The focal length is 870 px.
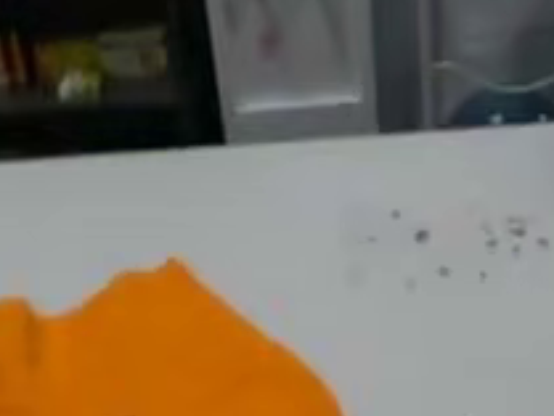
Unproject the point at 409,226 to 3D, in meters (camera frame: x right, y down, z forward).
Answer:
(0.080, 0.012, 0.530)

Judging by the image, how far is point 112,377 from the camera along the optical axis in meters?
0.425

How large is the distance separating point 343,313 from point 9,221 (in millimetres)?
265

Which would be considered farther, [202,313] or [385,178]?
[385,178]

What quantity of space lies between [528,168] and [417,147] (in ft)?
0.277

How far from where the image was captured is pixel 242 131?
5.559 feet

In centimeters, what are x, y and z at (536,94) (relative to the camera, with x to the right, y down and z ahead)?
(50.6, -22.1, 170.7)

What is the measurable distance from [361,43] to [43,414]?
51.19 inches

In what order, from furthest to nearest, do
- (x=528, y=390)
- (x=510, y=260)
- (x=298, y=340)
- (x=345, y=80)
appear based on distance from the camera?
1. (x=345, y=80)
2. (x=510, y=260)
3. (x=298, y=340)
4. (x=528, y=390)

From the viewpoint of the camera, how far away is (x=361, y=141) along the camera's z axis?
2.121 ft

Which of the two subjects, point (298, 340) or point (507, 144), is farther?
point (507, 144)

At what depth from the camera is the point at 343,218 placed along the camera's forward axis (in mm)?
549

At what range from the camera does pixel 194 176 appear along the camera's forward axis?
0.626 m

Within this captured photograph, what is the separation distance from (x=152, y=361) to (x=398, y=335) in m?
0.124

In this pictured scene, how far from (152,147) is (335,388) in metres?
1.718

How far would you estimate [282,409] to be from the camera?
1.278ft

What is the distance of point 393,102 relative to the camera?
2033 mm

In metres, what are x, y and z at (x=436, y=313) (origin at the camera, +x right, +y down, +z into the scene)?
(0.082, 0.055, 0.448)

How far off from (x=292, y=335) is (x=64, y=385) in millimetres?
117

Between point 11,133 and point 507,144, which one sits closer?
point 507,144

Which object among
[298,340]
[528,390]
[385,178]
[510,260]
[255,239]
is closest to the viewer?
[528,390]

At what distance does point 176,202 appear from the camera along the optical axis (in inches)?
23.41

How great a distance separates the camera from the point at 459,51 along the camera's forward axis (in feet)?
6.425
